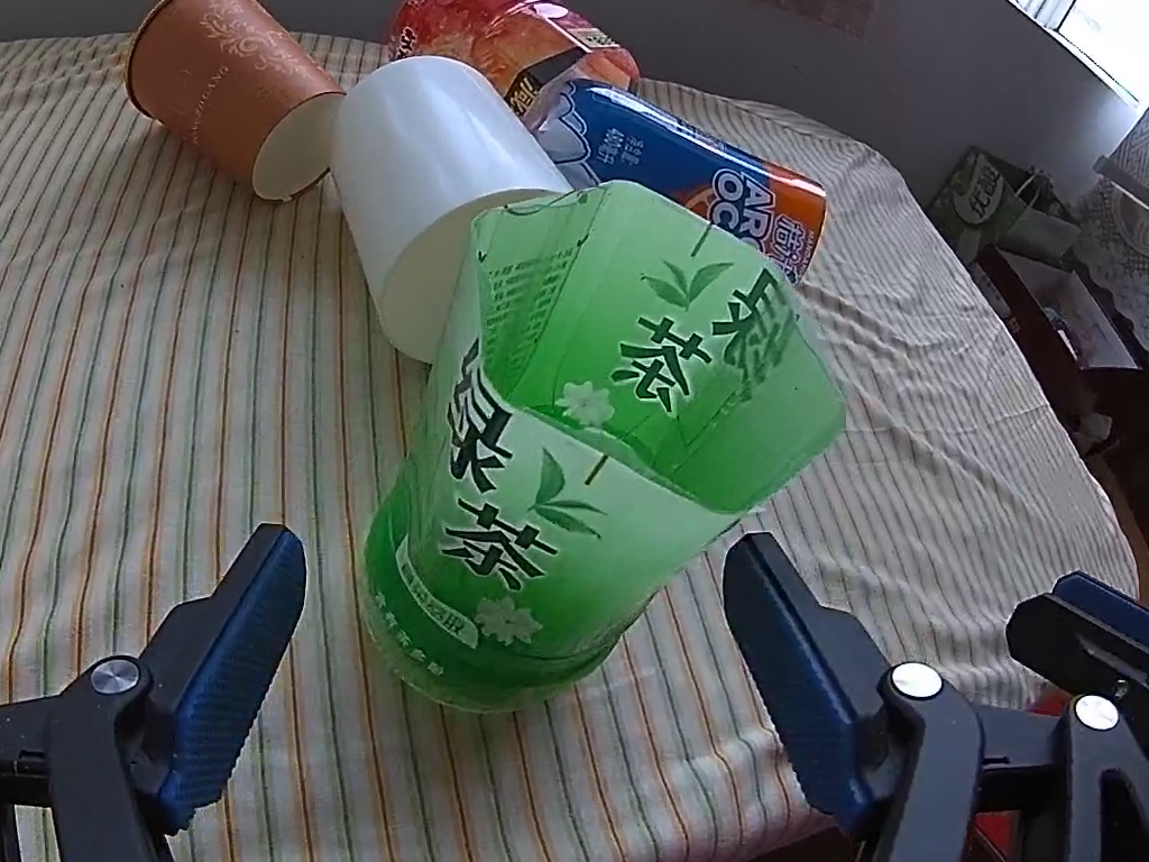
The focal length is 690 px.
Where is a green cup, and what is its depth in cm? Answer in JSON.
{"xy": [632, 382], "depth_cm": 12.7}
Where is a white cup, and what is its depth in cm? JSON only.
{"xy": [426, 148], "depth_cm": 19.7}
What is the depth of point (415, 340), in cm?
21.4
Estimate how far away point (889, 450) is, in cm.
26.9
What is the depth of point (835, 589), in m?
0.214
